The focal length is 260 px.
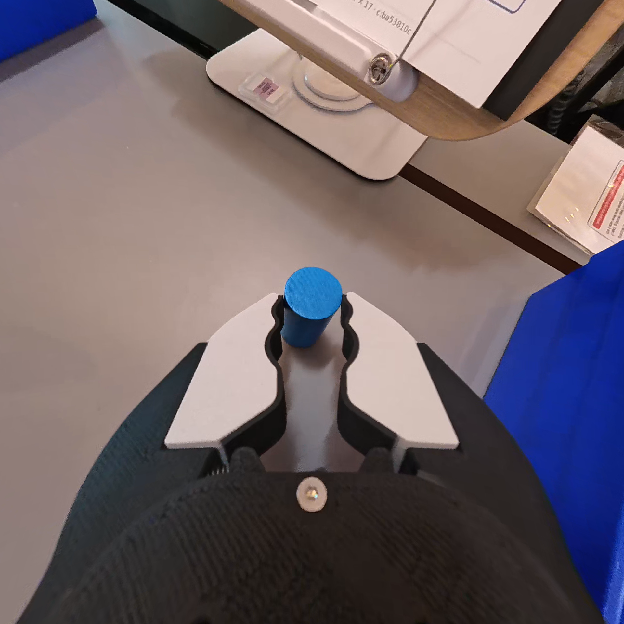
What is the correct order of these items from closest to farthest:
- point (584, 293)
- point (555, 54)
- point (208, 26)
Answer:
1. point (555, 54)
2. point (584, 293)
3. point (208, 26)

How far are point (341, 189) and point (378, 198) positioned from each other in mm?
35

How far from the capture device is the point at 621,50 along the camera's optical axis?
1.031 meters

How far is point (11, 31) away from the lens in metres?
0.231

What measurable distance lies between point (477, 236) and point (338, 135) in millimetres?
163

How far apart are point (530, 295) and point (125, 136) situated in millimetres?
375

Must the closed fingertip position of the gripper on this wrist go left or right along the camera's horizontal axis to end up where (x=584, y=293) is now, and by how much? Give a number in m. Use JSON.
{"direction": "right", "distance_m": 0.166}

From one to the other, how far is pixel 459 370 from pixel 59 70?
1.433ft

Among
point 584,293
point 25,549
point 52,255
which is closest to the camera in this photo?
point 25,549

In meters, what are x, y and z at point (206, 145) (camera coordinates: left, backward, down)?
(0.095, -0.235, -0.150)

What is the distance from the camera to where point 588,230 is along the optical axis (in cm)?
25.5

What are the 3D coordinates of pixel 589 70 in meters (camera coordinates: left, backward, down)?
(-1.743, -1.647, -1.522)

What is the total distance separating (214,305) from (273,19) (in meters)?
0.167

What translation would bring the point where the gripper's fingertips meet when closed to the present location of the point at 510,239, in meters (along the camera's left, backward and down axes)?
(-0.184, -0.097, -0.060)

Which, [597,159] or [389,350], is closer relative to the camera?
[389,350]

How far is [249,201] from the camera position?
221 millimetres

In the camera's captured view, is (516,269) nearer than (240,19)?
Yes

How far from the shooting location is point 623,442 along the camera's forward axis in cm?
8.9

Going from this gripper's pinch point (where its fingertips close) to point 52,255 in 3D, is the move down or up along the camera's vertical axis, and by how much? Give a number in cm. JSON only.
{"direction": "up", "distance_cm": 3.2}

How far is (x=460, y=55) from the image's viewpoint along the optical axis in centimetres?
12.0

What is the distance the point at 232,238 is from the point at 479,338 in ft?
0.686

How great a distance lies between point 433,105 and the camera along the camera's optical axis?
5.62 inches

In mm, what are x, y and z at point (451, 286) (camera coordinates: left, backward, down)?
(-115, -217, -21)

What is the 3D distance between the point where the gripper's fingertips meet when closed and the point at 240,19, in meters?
0.375

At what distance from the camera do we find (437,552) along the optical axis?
0.043 metres

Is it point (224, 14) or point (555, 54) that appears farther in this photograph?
point (224, 14)

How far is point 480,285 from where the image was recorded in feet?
0.724
